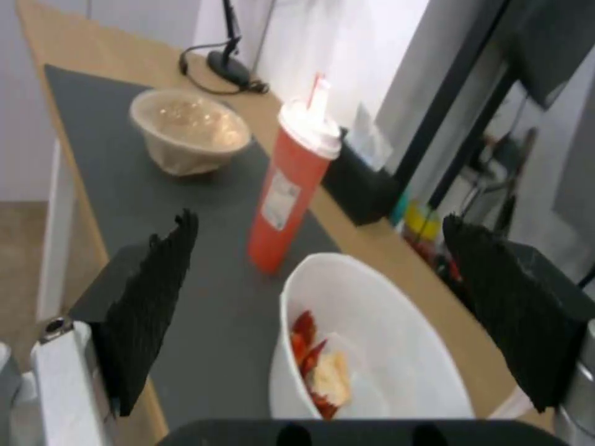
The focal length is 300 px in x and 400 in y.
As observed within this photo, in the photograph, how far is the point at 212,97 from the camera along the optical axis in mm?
824

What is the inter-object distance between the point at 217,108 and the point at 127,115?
0.177m

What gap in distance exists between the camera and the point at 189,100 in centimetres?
57.2

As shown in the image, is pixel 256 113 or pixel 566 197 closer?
pixel 256 113

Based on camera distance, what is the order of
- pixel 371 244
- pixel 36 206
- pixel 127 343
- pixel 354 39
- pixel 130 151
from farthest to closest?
1. pixel 36 206
2. pixel 354 39
3. pixel 371 244
4. pixel 130 151
5. pixel 127 343

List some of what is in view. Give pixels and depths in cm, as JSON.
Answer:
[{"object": "bowl", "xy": [372, 347], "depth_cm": 43.0}]

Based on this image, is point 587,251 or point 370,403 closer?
point 370,403

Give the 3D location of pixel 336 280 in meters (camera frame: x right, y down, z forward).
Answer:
(0.053, 0.059, 0.417)

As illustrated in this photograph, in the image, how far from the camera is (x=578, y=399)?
0.240 feet

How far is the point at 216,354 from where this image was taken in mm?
369

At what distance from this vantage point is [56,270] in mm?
929

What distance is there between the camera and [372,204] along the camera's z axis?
28.10 inches

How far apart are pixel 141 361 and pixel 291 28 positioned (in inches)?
42.76

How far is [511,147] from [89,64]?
240.7cm

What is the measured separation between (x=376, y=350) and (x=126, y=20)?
131.8cm

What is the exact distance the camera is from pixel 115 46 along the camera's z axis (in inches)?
29.47

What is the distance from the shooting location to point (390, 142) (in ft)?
3.126

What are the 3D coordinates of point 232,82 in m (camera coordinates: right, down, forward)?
(-0.209, -0.336, 0.954)
